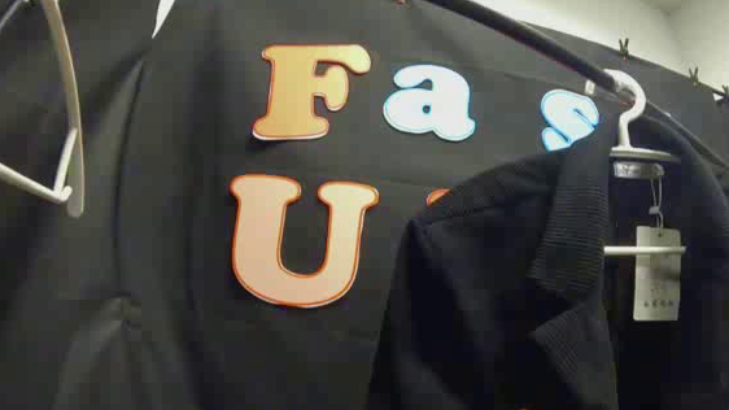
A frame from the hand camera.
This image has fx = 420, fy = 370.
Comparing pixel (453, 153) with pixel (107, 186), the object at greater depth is pixel (453, 153).
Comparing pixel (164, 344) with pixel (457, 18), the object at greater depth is pixel (457, 18).
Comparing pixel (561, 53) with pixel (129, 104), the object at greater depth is pixel (129, 104).
